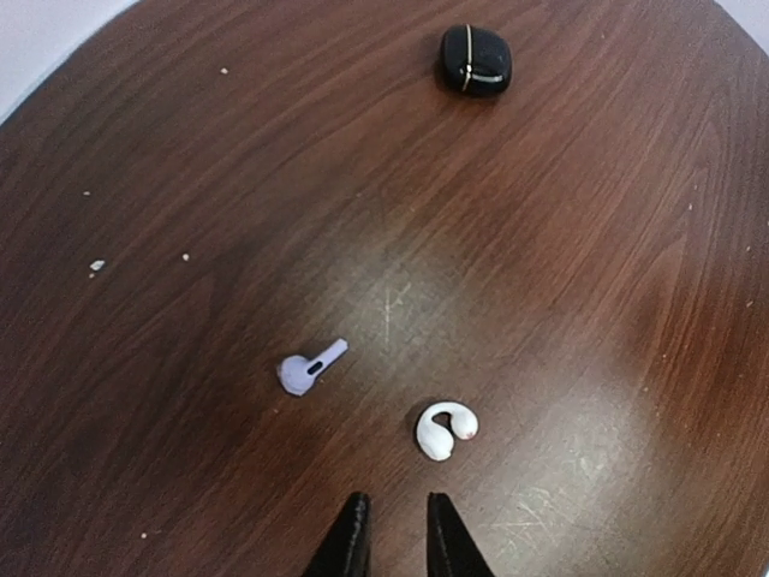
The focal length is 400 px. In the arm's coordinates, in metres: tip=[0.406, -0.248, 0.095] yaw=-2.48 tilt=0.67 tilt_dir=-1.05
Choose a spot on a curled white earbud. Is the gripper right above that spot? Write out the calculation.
Curled white earbud: at (436, 441)
Where the gripper would land: (378, 459)
Error right in the image ≈ 0.025 m
Error up in the image ≈ 0.010 m
Image right, in the arm's axes = (cos(yaw), sin(yaw)) = (cos(-2.48), sin(-2.48)) = (-0.789, -0.614)
Image up, in the arm's axes = (-sin(yaw), cos(yaw)) = (0.614, -0.789)
Move = error right × image right + error up × image up = 0.025 × (-0.789, -0.614) + 0.010 × (0.614, -0.789) = (-0.014, -0.023) m
New position = tip + move = (0.406, -0.248) + (-0.014, -0.023) = (0.392, -0.271) m
Length of the move = √((-0.014)² + (-0.023)²) = 0.027 m
Lined up (within 0.02 m)? 0.027 ≥ 0.02, so no
